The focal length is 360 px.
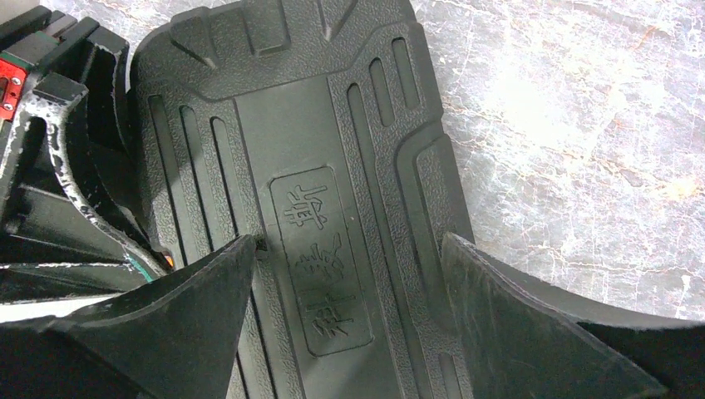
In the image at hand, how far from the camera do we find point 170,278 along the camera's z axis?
0.096 metres

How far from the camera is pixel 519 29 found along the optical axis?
221mm

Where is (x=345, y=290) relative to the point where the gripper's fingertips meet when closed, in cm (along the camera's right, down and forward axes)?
(-0.1, 2.2, 0.6)

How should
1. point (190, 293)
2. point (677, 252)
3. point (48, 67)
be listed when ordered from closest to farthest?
point (190, 293), point (48, 67), point (677, 252)

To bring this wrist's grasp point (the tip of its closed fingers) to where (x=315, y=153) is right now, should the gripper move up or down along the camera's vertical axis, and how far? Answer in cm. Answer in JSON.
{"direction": "up", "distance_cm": 3.8}

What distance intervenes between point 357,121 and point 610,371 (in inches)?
4.85

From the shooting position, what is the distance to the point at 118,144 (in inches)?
6.18

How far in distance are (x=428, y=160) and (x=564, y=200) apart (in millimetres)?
118

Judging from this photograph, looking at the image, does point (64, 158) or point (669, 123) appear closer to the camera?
point (64, 158)

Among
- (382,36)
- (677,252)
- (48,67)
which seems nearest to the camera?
(48,67)

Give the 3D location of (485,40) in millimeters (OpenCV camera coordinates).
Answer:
(84, -99, 221)

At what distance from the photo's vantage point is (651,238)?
8.63 inches

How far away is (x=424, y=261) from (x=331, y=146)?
0.210 feet

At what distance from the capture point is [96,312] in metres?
0.072

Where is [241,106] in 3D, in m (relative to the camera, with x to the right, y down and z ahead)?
(-0.047, -0.041, 0.155)

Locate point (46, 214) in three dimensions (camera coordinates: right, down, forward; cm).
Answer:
(-12.0, 0.5, 14.0)

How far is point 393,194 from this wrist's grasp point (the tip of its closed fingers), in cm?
2.9

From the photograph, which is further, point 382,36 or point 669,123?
point 669,123

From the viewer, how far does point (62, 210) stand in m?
0.140

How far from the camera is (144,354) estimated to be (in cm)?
7.0

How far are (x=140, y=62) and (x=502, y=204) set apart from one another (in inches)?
8.12

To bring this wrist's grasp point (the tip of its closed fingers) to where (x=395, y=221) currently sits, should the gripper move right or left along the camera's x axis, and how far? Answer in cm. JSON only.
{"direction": "right", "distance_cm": 2.0}

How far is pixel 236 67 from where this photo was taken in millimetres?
155

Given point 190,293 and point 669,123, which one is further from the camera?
point 669,123

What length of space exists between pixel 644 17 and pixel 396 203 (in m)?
0.209

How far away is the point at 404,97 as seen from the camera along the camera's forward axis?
0.509 ft

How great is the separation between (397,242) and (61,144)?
0.125 meters
